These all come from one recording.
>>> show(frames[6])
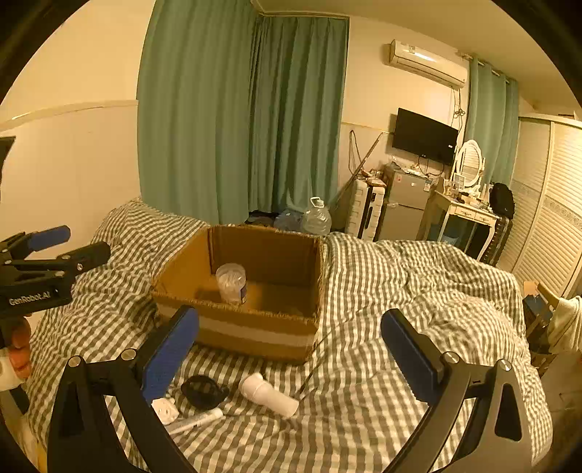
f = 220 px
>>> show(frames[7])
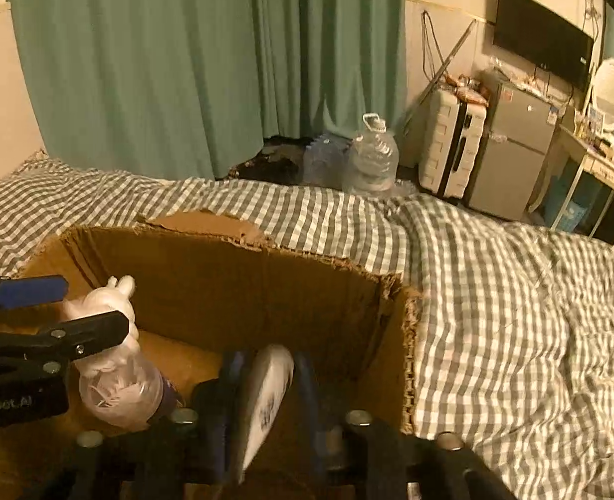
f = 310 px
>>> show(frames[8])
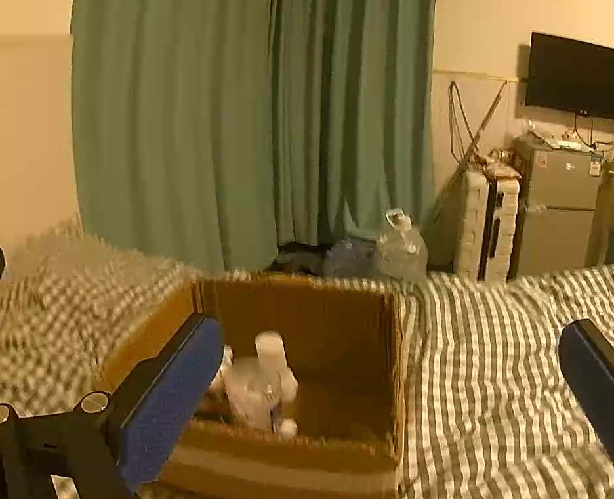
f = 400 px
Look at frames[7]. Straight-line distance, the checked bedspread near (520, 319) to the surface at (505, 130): 151.8 cm.
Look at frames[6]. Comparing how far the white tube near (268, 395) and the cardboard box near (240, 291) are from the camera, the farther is the cardboard box.
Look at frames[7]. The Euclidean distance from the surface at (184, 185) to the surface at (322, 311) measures 40.0 cm.
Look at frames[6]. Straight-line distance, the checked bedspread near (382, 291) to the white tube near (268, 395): 39.9 cm.
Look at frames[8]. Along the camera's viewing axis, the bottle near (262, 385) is 43.4 cm out.
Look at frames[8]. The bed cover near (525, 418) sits 40.8 cm from the camera.
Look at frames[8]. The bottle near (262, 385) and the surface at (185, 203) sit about 125.5 cm from each other.
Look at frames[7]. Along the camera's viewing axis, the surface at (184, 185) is 49.3 cm out.
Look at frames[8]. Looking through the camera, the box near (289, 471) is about 29.3 cm away.
